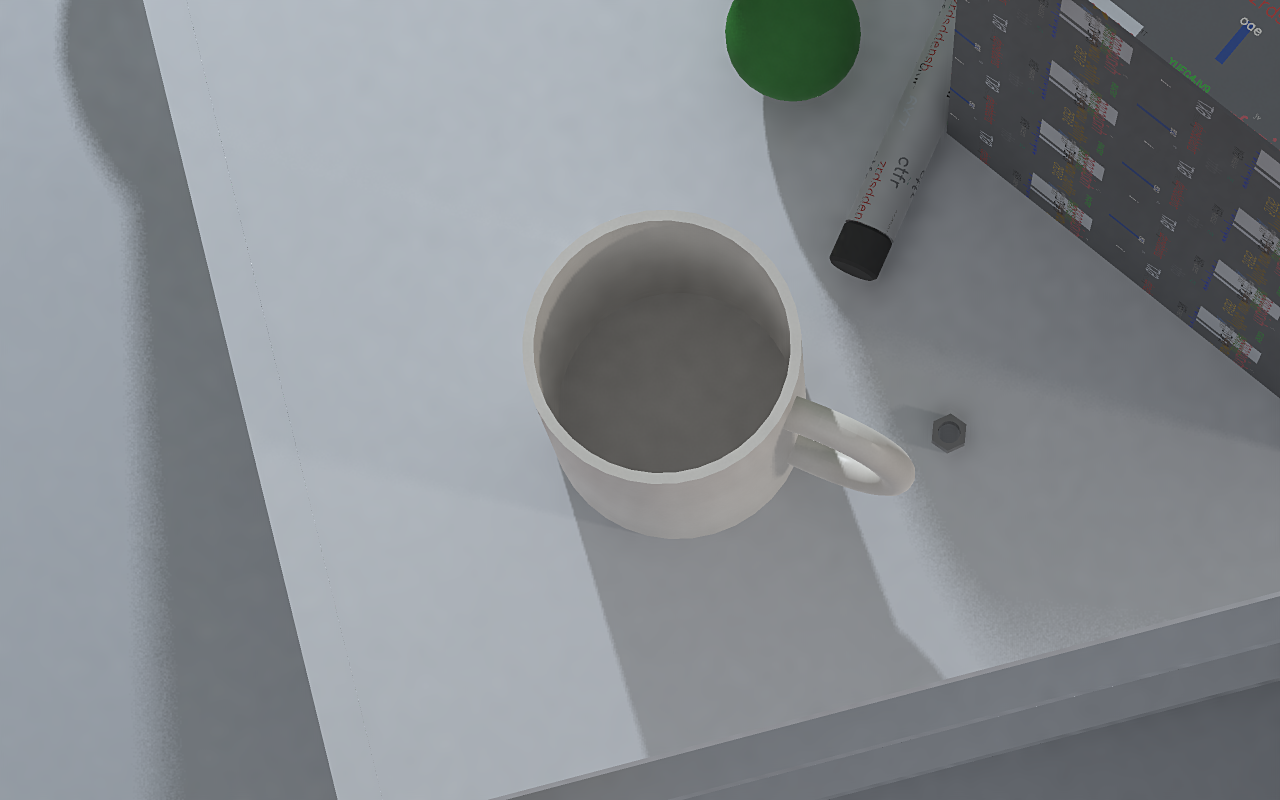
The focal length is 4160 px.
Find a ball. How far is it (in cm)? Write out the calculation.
Position in the image: (792, 45)
Endpoints: (727, 51), (858, 51)
Size in the image = 858 - 727 = 131 px
True size: about 3.8 cm
Distance = focal length * true size / size in the image = 4160 * 3.8 / 131 = 120.7 cm
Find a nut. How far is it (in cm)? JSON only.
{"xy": [954, 422], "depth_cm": 121.2}
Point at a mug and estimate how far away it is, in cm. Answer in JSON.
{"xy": [684, 379], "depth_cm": 122.0}
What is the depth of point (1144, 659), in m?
1.34
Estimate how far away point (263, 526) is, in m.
1.51
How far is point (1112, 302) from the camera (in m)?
1.22
